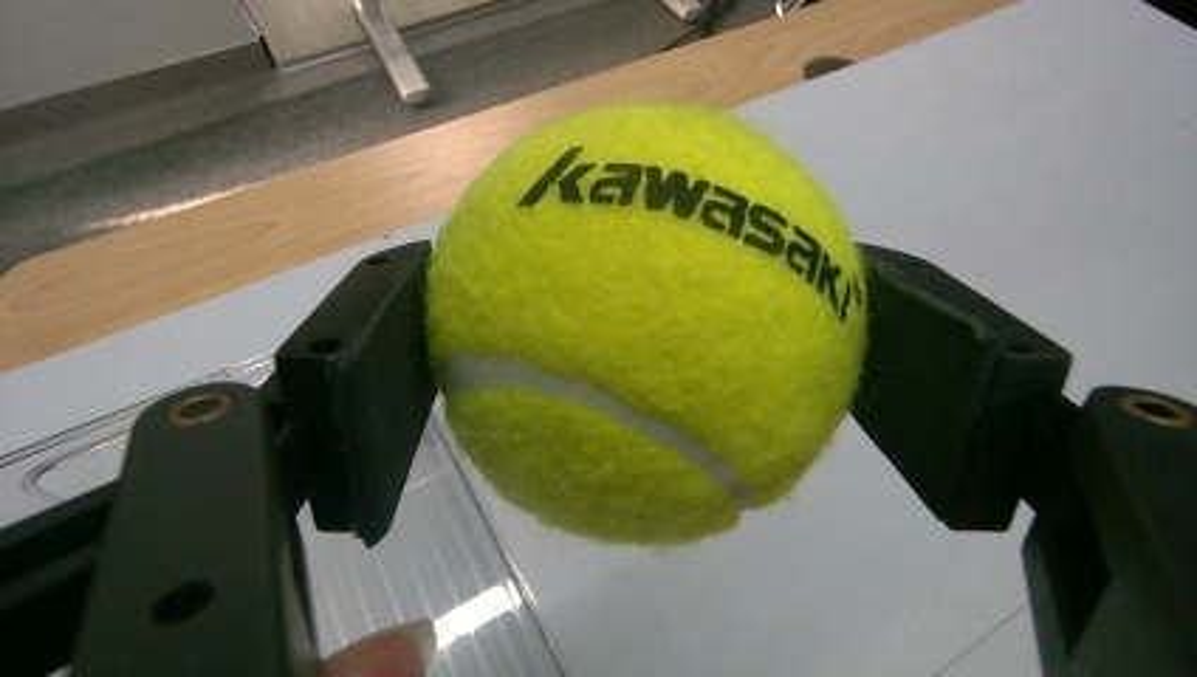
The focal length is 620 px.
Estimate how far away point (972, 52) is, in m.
0.440
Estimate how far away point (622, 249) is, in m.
0.078
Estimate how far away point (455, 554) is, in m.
0.232
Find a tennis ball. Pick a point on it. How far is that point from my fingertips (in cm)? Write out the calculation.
Where the fingertips would meet: at (625, 312), depth ≈ 10.8 cm
Tennis ball: at (645, 272), depth ≈ 7.7 cm
Ahead = object depth - fingertip depth = 7.7 - 10.8 = -3.1 cm
Right of the fingertips ≈ 0.1 cm
Down from the fingertips ≈ -0.4 cm
Total distance = √(ahead² + right² + down²) = √((-3.1)² + 0.1² + (-0.4)²) = 3.1 cm
